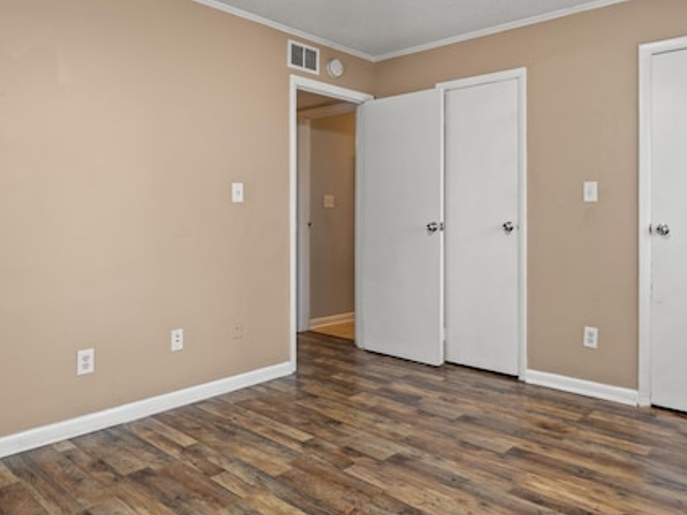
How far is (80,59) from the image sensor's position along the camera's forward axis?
279 centimetres

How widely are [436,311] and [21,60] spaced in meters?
2.91

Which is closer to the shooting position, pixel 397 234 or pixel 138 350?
pixel 138 350

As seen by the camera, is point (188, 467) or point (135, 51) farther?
point (135, 51)

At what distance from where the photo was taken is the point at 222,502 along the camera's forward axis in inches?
85.7

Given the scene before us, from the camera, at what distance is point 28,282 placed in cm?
268

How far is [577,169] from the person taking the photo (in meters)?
3.27

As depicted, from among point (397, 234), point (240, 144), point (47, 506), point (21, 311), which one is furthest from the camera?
point (397, 234)

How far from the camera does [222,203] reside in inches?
134

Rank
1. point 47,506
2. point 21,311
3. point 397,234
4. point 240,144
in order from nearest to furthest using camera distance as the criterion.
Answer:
point 47,506, point 21,311, point 240,144, point 397,234

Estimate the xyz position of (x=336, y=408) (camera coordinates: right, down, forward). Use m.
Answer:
(-0.03, 0.86, 3.15)

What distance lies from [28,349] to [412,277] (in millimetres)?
2483

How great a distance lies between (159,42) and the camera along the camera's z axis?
3.09 meters

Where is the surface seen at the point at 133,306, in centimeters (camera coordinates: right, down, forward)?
(-113, 26, 306)

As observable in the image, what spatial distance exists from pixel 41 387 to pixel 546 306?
2870 mm

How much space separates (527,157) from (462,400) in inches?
63.6

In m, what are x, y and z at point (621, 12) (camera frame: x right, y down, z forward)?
(1.65, -1.45, 3.03)

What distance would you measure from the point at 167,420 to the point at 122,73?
1.87 m

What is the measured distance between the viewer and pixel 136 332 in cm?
308

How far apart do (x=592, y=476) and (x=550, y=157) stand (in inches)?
76.6

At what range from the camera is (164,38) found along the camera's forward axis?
311 cm

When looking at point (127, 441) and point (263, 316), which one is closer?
point (127, 441)

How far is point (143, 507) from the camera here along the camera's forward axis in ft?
7.06
